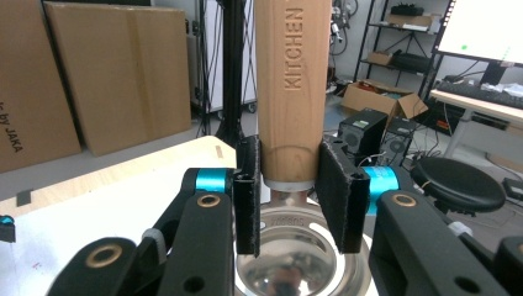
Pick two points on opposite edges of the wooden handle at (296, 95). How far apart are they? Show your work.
Actual size ≈ 2.3 cm
Edges: (258, 95), (325, 95)
Apparent size = 325 − 258 = 67 px
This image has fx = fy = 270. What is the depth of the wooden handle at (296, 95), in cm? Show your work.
Distance = focal length × actual size ÷ apparent size = 270 × 2.3 ÷ 67 = 9.3 cm
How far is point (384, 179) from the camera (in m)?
0.080
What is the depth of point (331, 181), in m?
0.087
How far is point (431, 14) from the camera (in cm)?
231.2
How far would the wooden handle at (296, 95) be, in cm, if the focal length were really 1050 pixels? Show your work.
Distance = focal length × actual size ÷ apparent size = 1050 × 2.3 ÷ 67 = 36.0 cm
